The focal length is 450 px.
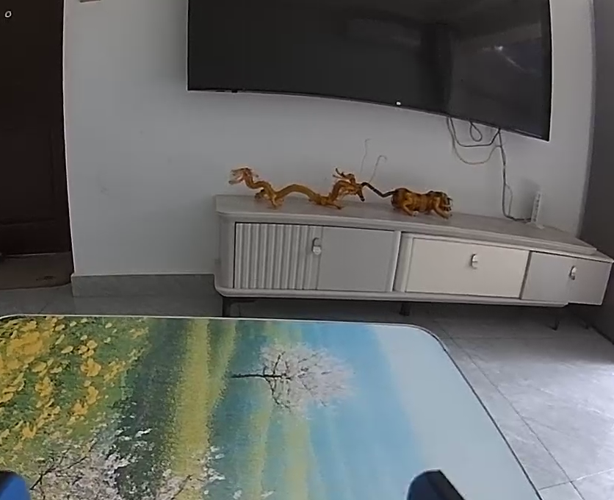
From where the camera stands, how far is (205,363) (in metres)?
0.447

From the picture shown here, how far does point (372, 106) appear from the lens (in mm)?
1742

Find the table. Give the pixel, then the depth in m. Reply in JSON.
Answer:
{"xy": [197, 434], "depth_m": 0.337}

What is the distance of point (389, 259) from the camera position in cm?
162.0

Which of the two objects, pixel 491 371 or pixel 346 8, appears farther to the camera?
pixel 346 8

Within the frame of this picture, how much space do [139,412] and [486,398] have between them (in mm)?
1210

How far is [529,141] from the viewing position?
194.1cm

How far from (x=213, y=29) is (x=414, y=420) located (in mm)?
1515

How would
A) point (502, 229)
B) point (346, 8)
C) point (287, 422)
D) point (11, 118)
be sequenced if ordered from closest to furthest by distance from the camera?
1. point (287, 422)
2. point (346, 8)
3. point (502, 229)
4. point (11, 118)

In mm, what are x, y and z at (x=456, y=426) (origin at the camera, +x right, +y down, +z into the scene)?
(146, 155, 384)

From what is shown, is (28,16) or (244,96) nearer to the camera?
(244,96)

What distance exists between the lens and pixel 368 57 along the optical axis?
1640 millimetres

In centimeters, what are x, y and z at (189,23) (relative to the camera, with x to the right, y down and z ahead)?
(-37.4, -84.2, 145.9)

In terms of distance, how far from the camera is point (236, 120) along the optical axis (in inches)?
64.71

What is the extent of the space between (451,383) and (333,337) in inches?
5.94

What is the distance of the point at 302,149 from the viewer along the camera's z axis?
5.637 ft

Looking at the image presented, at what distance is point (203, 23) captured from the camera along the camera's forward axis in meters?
1.469

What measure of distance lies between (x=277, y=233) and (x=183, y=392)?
112.7cm
